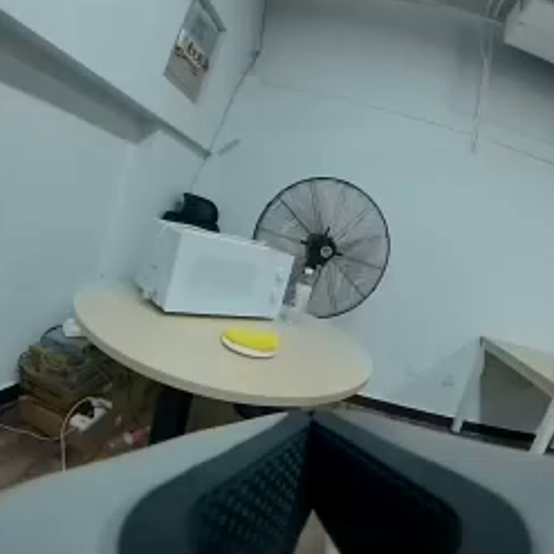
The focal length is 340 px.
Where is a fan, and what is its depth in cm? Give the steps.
Pixel: (324, 220)
Opposite edges: (290, 187), (370, 295)
Apparent size = √((370 − 290)² + (295 − 187)²) = 134 px
True size ≈ 77.4 cm
Distance = focal length × true size / apparent size = 340 × 77.4 / 134 = 196.4 cm
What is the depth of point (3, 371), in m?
1.16
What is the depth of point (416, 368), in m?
2.30
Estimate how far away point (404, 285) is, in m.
2.29
